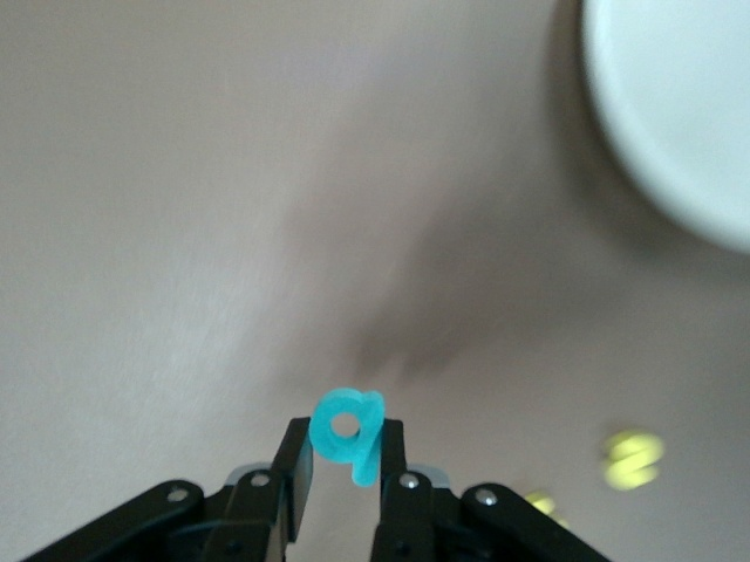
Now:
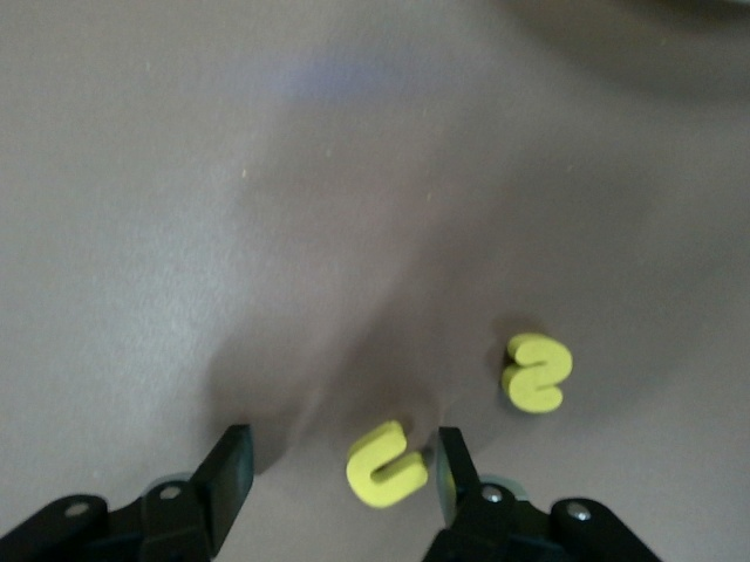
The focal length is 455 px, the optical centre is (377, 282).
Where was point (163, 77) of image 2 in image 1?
[395, 273]
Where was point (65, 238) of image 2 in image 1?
[324, 375]
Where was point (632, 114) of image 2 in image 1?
[688, 290]
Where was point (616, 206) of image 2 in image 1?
[679, 348]
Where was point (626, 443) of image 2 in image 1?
[689, 506]
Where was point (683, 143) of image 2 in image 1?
[721, 307]
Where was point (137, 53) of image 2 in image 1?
[380, 259]
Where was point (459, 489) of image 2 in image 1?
on the gripper
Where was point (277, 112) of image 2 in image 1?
[465, 294]
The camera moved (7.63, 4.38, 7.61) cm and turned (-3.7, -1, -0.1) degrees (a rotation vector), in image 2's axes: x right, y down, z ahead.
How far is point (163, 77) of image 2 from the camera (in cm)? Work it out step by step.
Same point in image 1: (395, 273)
Lens distortion: small
Without the rotation = (395, 273) rotated by (3.7, 1, 0.1) degrees = (403, 244)
Parallax in x = 403 − 163 = 240 px
Pixels from centre = 403 − 377 = 26 px
Depth = (focal length × move right − pixels from centre × move ahead) / parallax = (455 × 7.63 − 26 × 7.61) / 240 = (3471.65 − 197.86) / 240 = 3273.79 / 240 = 13.6 cm
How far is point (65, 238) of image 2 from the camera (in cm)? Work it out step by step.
Same point in image 1: (324, 375)
Lens distortion: small
Without the rotation = (324, 375) rotated by (3.7, 1, 0.1) degrees = (332, 345)
Parallax in x = 332 − 65 = 267 px
Pixels from centre = 332 − 377 = -45 px
Depth = (focal length × move right − pixels from centre × move ahead) / parallax = (455 × 7.63 − (-45) × 7.61) / 267 = (3471.65 − (-342.45)) / 267 = 3814.1 / 267 = 14.3 cm
